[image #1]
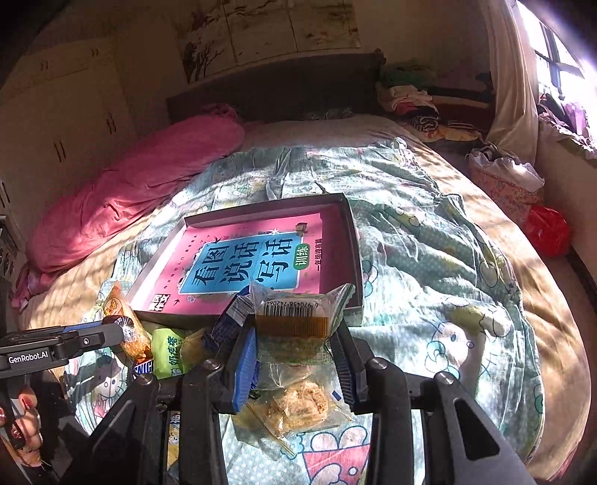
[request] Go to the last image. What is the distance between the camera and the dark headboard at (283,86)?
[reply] 160.9 cm
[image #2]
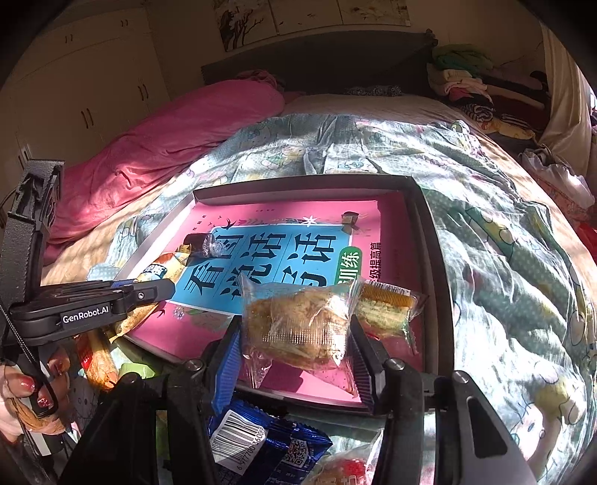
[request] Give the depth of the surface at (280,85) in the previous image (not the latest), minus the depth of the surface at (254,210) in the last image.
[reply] 133.2 cm
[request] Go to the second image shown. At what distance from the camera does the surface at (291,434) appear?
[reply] 8.4 cm
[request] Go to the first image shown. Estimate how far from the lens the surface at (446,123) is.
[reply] 109.0 cm
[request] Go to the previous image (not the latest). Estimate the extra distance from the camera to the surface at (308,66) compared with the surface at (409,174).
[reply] 101.9 cm
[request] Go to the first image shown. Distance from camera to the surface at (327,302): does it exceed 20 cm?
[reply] No
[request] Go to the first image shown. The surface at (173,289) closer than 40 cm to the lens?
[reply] Yes
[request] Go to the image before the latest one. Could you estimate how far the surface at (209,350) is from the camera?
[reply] 19.5 cm
